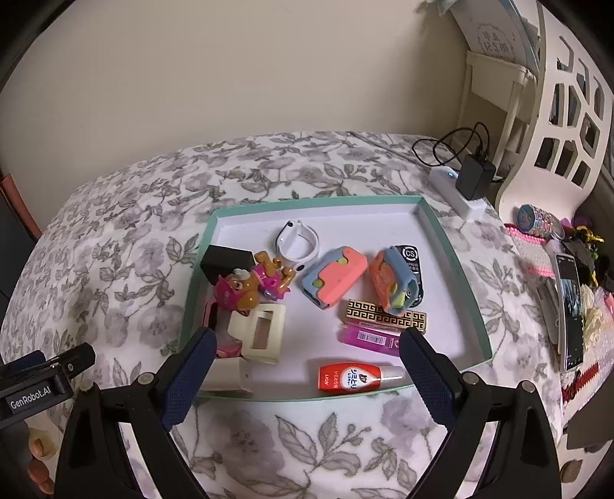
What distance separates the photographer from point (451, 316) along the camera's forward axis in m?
0.210

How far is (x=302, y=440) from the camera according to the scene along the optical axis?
6.17 inches

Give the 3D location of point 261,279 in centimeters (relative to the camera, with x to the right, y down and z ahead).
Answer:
(-4.0, 1.4, 21.0)

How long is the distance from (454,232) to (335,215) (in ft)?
0.570

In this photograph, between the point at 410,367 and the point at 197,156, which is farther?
the point at 197,156

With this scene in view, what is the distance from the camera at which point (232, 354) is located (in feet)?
0.633

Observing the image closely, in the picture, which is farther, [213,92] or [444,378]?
[213,92]

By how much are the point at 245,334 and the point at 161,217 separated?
28.4cm

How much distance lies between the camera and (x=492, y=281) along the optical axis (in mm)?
232

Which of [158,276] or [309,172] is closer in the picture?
[158,276]

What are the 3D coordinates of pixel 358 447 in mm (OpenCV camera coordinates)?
(44, 153, 149)

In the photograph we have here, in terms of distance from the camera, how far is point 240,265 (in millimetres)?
221

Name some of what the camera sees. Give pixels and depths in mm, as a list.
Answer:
- teal-rimmed white tray (453,265): 228 mm
- cream clip (261,332): 196 mm
- red-capped tube (355,376): 170 mm
- black box (226,261): 224 mm
- white charger (226,378): 157 mm
- black adapter (474,180): 257 mm

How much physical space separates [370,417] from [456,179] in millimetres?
365

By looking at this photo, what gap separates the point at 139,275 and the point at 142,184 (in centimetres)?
29.7

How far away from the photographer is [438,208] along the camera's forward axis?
314 millimetres

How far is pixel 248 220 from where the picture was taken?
30.6 cm

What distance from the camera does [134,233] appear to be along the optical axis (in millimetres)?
329
